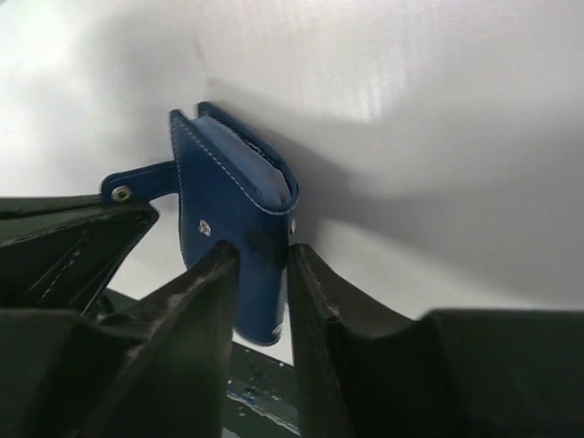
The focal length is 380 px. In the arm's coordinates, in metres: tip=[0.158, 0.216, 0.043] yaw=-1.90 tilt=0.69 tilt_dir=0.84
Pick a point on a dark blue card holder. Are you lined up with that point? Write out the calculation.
Dark blue card holder: pixel (238, 192)
Spot straight below the gripper: (263, 250)
Offset right in the image: about -0.009 m
Offset up in the image: about 0.026 m
Image right, in the arm's axes = (cos(yaw), sin(yaw)) = (cos(-1.90), sin(-1.90)) = (-0.323, -0.946)
Image up, in the arm's axes = (-sin(yaw), cos(yaw)) = (0.946, -0.323)
Move = offset right * image right + offset up * image up = -0.009 * (-0.323, -0.946) + 0.026 * (0.946, -0.323) = (0.028, 0.000) m
New position = tip + move = (0.158, 0.216) + (0.028, 0.000) = (0.186, 0.216) m
Length of the move = sqrt(0.028^2 + 0.000^2) = 0.028 m
Lined up (within 0.02 m)? 0.028 >= 0.02, so no
